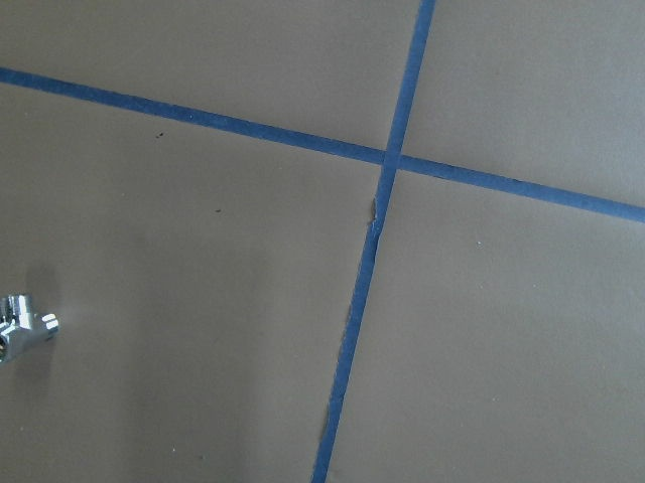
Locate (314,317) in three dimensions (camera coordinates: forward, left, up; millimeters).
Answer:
(327, 6, -54)

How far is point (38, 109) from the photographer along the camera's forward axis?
318mm

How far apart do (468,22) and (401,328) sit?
21.5cm

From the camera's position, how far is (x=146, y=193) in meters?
0.322

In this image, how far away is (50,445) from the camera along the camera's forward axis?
332 mm

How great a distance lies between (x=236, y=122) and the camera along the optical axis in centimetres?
31.9

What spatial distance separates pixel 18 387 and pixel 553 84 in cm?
43.0

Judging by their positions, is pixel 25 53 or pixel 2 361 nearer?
pixel 2 361

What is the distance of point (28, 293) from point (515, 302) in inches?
13.42

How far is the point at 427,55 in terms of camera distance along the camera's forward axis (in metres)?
0.317

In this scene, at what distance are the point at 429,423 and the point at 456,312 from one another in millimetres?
82

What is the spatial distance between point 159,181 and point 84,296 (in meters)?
0.097

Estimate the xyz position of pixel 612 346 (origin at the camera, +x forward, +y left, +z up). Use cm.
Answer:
(32.9, -20.4, -7.6)

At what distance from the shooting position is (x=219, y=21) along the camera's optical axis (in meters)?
0.315

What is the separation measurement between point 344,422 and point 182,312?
0.138 metres

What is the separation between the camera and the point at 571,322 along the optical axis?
1.075 ft

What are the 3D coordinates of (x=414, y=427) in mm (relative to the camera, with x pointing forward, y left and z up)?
(332, -65, -133)

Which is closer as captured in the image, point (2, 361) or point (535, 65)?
point (2, 361)

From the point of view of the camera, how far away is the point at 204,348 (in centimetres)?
32.8

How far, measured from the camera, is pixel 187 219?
323 mm
